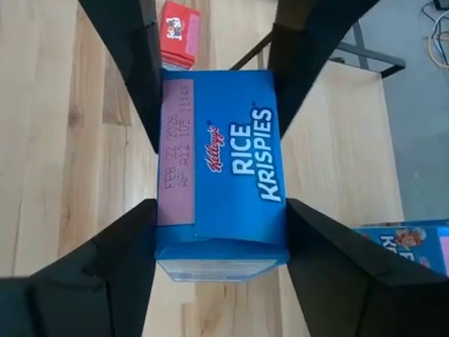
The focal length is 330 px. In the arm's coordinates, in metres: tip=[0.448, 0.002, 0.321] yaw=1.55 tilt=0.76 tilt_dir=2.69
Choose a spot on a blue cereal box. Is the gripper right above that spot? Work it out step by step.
Blue cereal box: at (437, 246)
Going straight down, the gripper lands at: (218, 214)
Offset right in the image: about 0.214 m
Offset up in the image: about -0.003 m
Image right, in the arm's axes = (cos(yaw), sin(yaw)) = (cos(1.55), sin(1.55)) = (0.021, 1.000)
Image up, in the arm's axes = (-sin(yaw), cos(yaw)) = (-1.000, 0.021)
Move = offset right * image right + offset up * image up = 0.214 * (0.021, 1.000) + (-0.003) * (-1.000, 0.021) = (0.007, 0.214) m
New position = tip + move = (0.448, 0.002) + (0.007, 0.214) = (0.455, 0.216) m
Distance to move = sqrt(0.007^2 + 0.214^2) = 0.214 m
Lined up (within 0.02 m)? 0.214 >= 0.02, so no
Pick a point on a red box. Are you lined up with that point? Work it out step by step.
Red box: at (179, 16)
Going straight down, the gripper lands at: (218, 214)
Offset right in the image: about 0.052 m (as if seen from straight overhead; perspective puts the point's pixel left of the landing spot)
Offset up in the image: about 0.255 m
Image right, in the arm's axes = (cos(yaw), sin(yaw)) = (cos(1.55), sin(1.55)) = (0.021, 1.000)
Image up, in the arm's axes = (-sin(yaw), cos(yaw)) = (-1.000, 0.021)
Move = offset right * image right + offset up * image up = 0.052 * (0.021, 1.000) + 0.255 * (-1.000, 0.021) = (-0.254, 0.057) m
New position = tip + move = (0.448, 0.002) + (-0.254, 0.057) = (0.194, 0.059) m
Distance to move = sqrt((-0.254)^2 + 0.057^2) = 0.260 m
Lined up (within 0.02 m)? 0.260 >= 0.02, so no
